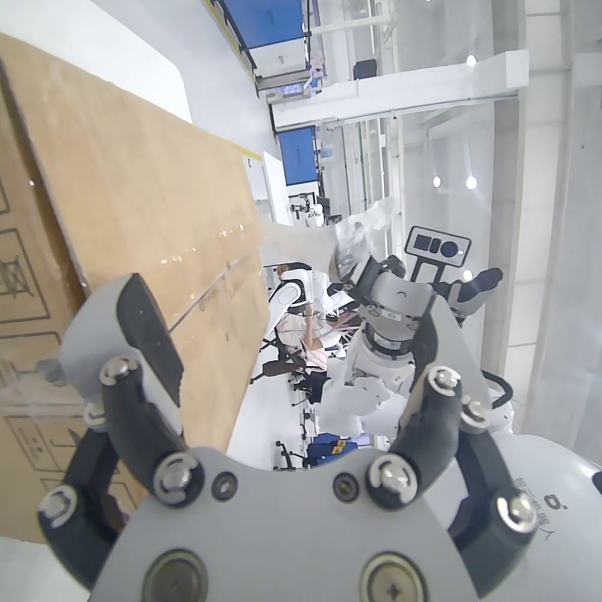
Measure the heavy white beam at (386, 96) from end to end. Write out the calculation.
True size ~ 385.4 cm
Opposite edges: (273, 118), (528, 70)
Size in pixels = sqrt((528 - 273)**2 + (118 - 70)**2) = 259 px
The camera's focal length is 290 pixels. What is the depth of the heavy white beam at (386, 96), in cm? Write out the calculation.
Depth = focal length * true size / size in pixels = 290 * 385.4 / 259 = 431.5 cm
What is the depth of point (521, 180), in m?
3.84
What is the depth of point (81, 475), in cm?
6.8
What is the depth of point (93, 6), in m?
0.34
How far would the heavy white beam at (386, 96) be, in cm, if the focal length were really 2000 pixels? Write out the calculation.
Depth = focal length * true size / size in pixels = 2000 * 385.4 / 259 = 2976.1 cm
